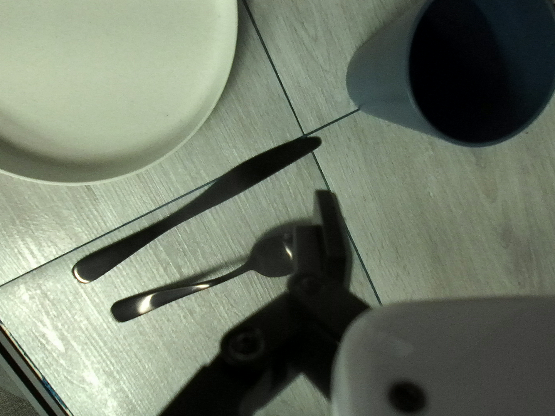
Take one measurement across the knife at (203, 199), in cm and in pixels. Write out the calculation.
Physical size ~ 23.8 cm
Edge pixels: (74, 276), (310, 137)
Apparent size = sqrt((310 - 74)**2 + (276 - 137)**2) = 274 px
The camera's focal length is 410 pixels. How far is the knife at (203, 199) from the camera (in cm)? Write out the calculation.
Depth = focal length * physical size / apparent size = 410 * 23.8 / 274 = 35.6 cm
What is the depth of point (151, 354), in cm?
38.8
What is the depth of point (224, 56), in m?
0.323
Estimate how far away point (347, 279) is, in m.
0.118
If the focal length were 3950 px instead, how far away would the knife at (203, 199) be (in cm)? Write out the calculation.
Depth = focal length * physical size / apparent size = 3950 * 23.8 / 274 = 343.1 cm
